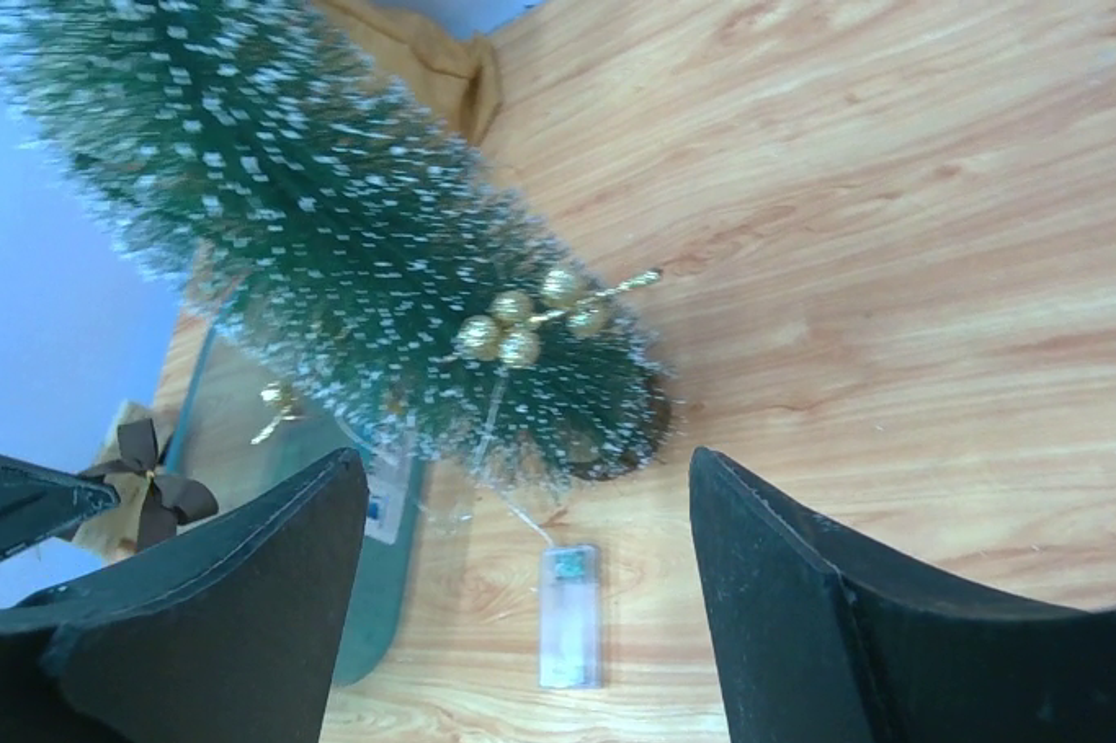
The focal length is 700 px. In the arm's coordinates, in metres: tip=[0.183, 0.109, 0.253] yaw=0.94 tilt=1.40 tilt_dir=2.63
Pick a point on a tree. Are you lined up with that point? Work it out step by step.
Tree: at (265, 164)
Going straight down, the gripper lands at: (820, 624)
Offset right in the picture ≈ -0.036 m
Offset up in the picture ≈ 0.071 m
Picture right, in the arm's axes = (cos(yaw), sin(yaw)) = (cos(0.94), sin(0.94)) = (0.590, 0.808)
Picture up, in the arm's axes = (-sin(yaw), cos(yaw)) = (-0.808, 0.590)
Move = offset right × picture right + offset up × picture up = -0.036 × (0.590, 0.808) + 0.071 × (-0.808, 0.590) = (-0.079, 0.013) m
Goal = tip + move = (0.183, 0.109) + (-0.079, 0.013) = (0.104, 0.122) m
Length of the move = √((-0.079)² + 0.013²) = 0.080 m
Lined up (within 0.02 m)? 0.080 ≥ 0.02, so no
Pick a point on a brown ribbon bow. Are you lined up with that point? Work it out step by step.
Brown ribbon bow: at (178, 502)
Going straight down, the gripper lands at: (820, 624)
Offset right in the picture ≈ -0.314 m
Offset up in the picture ≈ 0.079 m
Picture right, in the arm's axes = (cos(yaw), sin(yaw)) = (cos(0.94), sin(0.94)) = (0.590, 0.808)
Picture up, in the arm's axes = (-sin(yaw), cos(yaw)) = (-0.808, 0.590)
Move = offset right × picture right + offset up × picture up = -0.314 × (0.590, 0.808) + 0.079 × (-0.808, 0.590) = (-0.249, -0.207) m
Goal = tip + move = (0.183, 0.109) + (-0.249, -0.207) = (-0.066, -0.098) m
Length of the move = √((-0.249)² + (-0.207)²) = 0.324 m
Lined up (within 0.02 m)? 0.324 ≥ 0.02, so no
